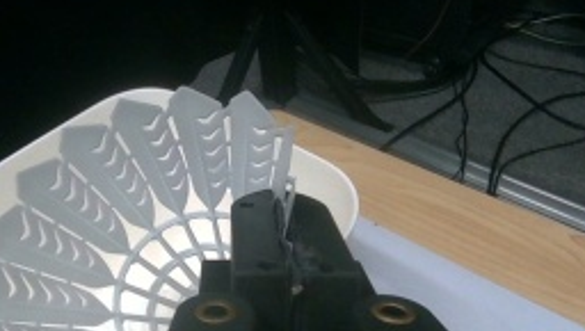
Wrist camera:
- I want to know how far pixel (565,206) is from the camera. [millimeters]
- The camera sees pixel (565,206) at a depth of 1223 mm.
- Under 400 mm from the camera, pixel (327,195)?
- Yes
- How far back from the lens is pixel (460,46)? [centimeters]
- In this image, the depth of pixel (460,46) is roughly 158.4 cm.
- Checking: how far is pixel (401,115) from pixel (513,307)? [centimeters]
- Measured point to point, pixel (401,115) and pixel (513,307) are 122.9 cm apart.
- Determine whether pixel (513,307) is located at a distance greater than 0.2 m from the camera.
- Yes
